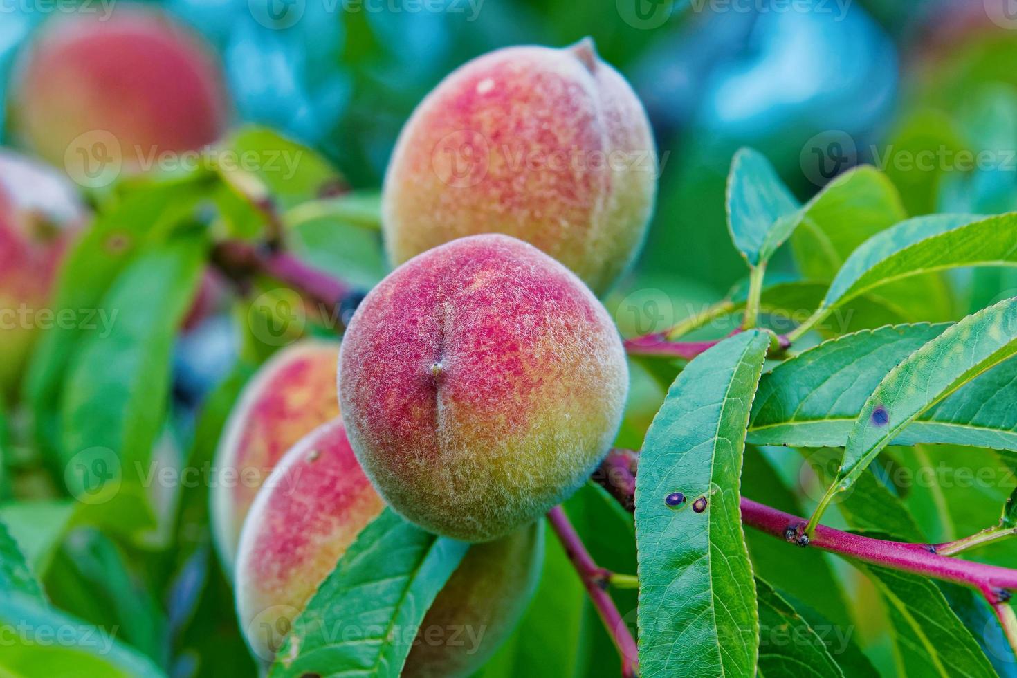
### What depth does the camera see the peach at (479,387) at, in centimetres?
26.4

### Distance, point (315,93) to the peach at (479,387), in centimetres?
35.1

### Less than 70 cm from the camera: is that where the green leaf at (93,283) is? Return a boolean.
true

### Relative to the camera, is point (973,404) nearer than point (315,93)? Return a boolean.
true

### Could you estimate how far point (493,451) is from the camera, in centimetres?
26.5

